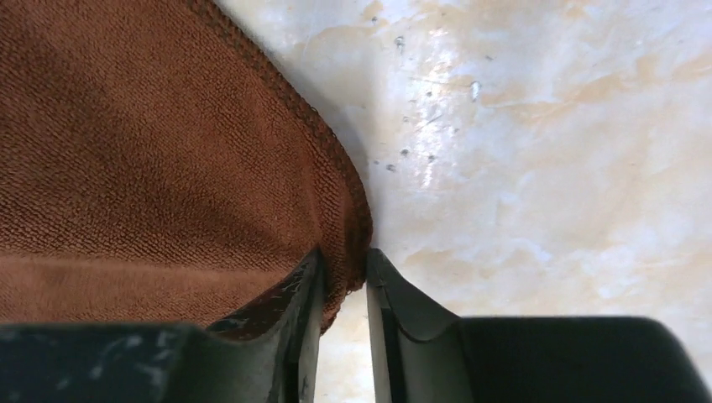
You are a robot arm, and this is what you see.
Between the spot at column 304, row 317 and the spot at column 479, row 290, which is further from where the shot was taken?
The spot at column 479, row 290
